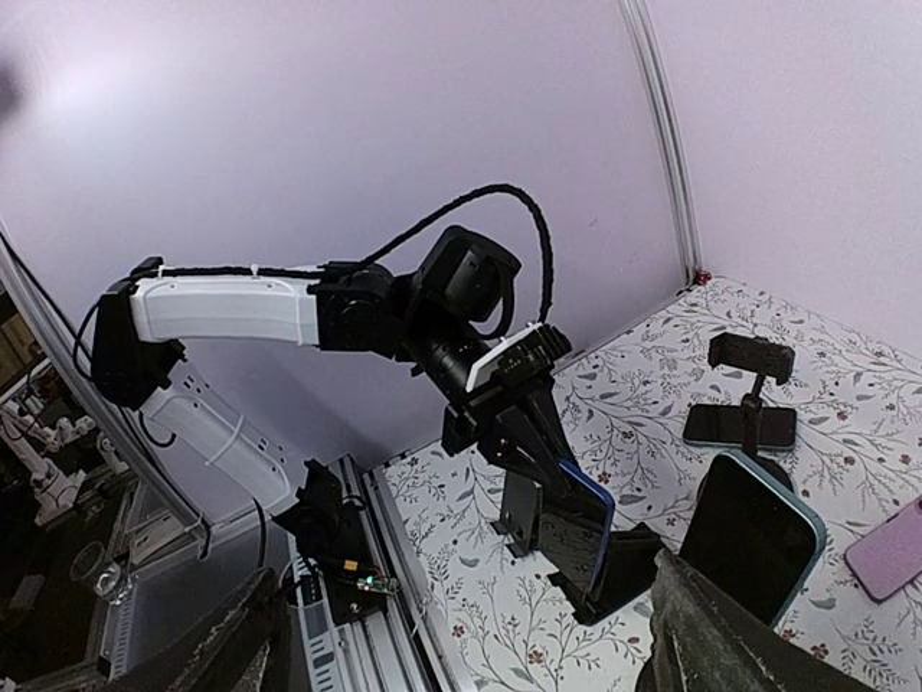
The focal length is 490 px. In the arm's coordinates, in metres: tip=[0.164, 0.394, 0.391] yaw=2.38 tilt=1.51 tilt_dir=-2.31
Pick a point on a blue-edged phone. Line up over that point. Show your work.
Blue-edged phone: pixel (754, 539)
Going straight down, the gripper lands: below the image
Offset right in the image ≈ 0.095 m
Offset up in the image ≈ 0.057 m
Image right, in the arm's axes = (cos(yaw), sin(yaw)) = (cos(2.38), sin(2.38)) = (-0.724, 0.690)
Image up, in the arm's axes = (-sin(yaw), cos(yaw)) = (-0.690, -0.724)
Move = offset right · image right + offset up · image up = 0.095 · (-0.724, 0.690) + 0.057 · (-0.690, -0.724) = (-0.108, 0.024) m
Target = tip + move = (0.164, 0.394) + (-0.108, 0.024) = (0.056, 0.418) m
Length of the move = √((-0.108)² + 0.024²) = 0.111 m
Lined up before the move (within 0.02 m)? 0.111 ≥ 0.02, so no
